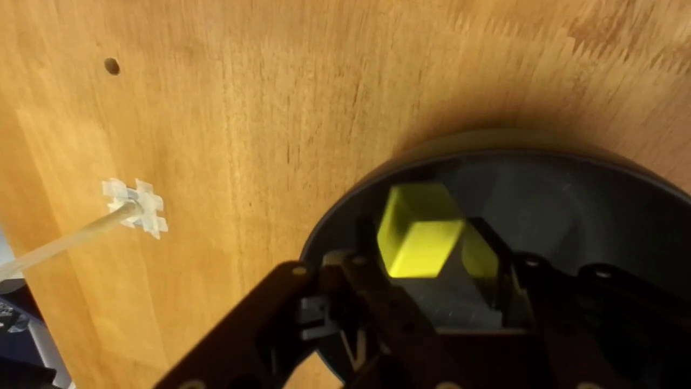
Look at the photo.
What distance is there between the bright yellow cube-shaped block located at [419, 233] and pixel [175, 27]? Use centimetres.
15.8 centimeters
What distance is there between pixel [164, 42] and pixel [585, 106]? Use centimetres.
20.4 centimeters
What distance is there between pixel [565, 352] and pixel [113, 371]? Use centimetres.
48.5 centimeters
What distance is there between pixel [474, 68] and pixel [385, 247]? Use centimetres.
8.9 centimeters
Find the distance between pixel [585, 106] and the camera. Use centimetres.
16.8 centimeters
